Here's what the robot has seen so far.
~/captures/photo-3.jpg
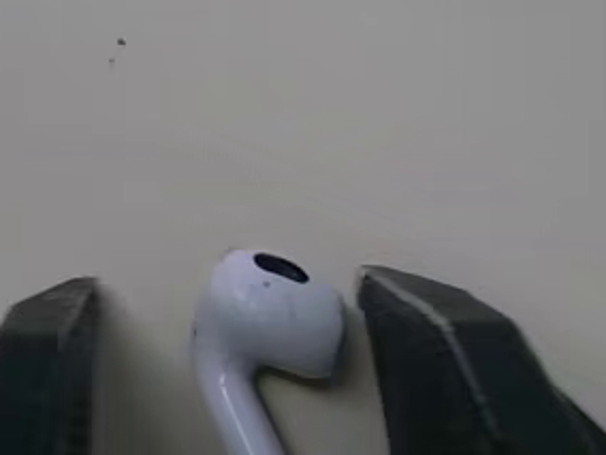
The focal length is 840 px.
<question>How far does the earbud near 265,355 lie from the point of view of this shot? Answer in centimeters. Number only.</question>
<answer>9.5</answer>
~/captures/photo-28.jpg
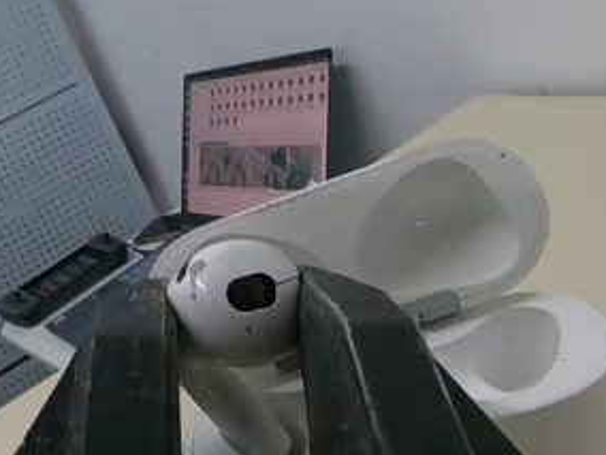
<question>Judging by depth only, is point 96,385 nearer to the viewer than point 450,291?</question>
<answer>yes</answer>
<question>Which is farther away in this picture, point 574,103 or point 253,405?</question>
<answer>point 574,103</answer>
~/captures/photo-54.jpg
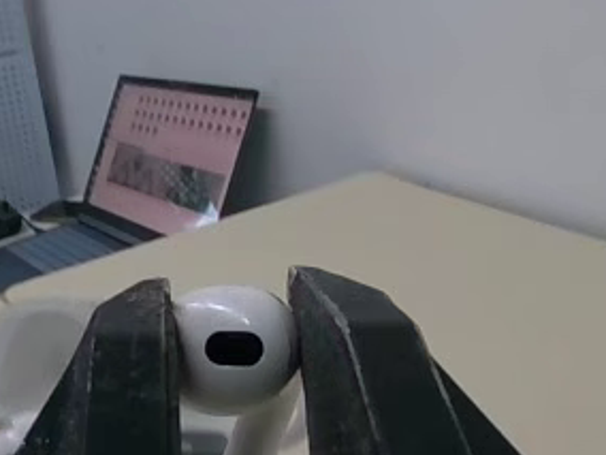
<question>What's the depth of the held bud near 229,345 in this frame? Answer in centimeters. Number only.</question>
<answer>9.3</answer>
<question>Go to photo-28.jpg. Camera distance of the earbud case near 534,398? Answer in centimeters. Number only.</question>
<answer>10.5</answer>
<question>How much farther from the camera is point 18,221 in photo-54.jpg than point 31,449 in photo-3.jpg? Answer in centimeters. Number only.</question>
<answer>111.1</answer>
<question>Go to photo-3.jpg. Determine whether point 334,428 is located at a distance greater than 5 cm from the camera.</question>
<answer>yes</answer>
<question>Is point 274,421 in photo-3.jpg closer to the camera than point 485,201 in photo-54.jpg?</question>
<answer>yes</answer>
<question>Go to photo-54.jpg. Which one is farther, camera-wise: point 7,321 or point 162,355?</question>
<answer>point 7,321</answer>
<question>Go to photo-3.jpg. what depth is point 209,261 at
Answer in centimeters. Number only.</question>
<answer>10.1</answer>
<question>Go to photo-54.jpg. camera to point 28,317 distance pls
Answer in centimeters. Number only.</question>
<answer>14.2</answer>
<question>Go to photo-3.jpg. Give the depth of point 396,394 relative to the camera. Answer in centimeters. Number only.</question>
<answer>8.3</answer>
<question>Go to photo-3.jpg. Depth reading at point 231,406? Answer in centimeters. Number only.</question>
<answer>9.2</answer>
